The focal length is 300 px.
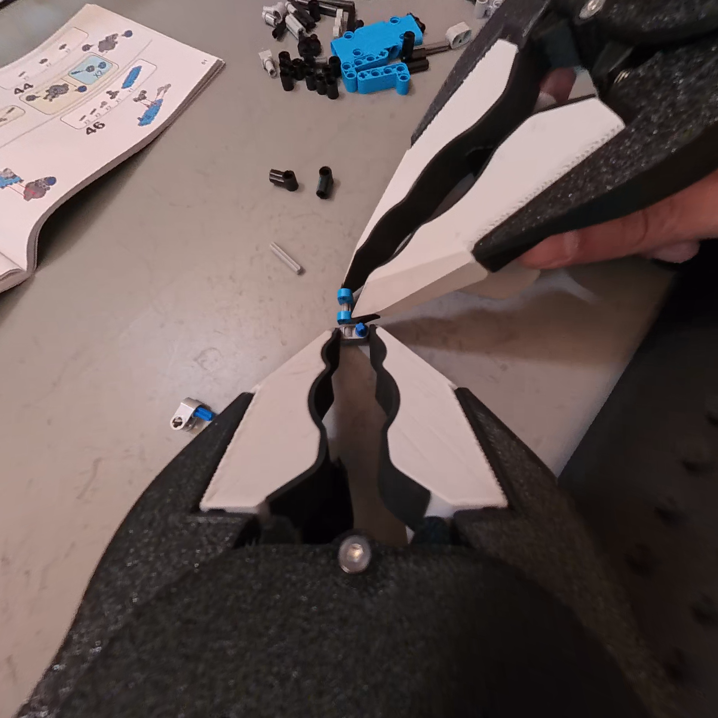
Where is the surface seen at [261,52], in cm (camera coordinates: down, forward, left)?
(-21.1, 20.7, 6.7)

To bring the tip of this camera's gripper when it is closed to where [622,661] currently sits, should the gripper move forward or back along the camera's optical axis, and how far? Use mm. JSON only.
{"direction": "back", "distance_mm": 109}

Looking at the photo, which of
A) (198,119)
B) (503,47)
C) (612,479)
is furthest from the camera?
(198,119)

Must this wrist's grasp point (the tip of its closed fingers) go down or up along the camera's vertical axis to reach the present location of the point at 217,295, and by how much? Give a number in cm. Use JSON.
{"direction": "up", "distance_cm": 2.0}

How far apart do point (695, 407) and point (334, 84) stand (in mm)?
250

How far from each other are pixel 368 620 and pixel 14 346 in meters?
0.227

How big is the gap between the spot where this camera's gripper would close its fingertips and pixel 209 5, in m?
0.277

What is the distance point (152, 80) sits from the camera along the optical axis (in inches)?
7.96

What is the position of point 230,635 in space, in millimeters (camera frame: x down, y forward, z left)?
(39, 43, 18)

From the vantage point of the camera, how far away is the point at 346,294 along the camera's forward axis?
0.144 meters

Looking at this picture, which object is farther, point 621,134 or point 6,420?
point 6,420

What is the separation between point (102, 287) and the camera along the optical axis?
0.169 metres

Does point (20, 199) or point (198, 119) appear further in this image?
point (198, 119)

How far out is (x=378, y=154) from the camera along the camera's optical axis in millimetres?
182

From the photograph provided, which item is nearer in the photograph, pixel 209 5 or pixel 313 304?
pixel 313 304

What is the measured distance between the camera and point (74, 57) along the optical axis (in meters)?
0.210

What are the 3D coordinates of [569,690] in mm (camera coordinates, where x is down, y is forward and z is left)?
(42, 38, -27)

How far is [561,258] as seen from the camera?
0.345ft

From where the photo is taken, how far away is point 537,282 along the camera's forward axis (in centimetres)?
15.8

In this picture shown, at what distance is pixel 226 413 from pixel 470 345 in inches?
4.60

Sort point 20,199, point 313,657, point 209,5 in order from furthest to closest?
1. point 209,5
2. point 20,199
3. point 313,657

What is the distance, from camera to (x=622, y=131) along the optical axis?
6.7 centimetres

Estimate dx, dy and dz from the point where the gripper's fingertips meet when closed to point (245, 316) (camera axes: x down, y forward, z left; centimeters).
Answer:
(-0.9, 0.9, 6.1)

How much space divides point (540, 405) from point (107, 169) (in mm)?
274

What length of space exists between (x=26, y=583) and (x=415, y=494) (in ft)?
0.617

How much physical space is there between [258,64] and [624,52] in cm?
22.6

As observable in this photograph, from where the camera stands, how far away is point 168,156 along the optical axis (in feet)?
0.621
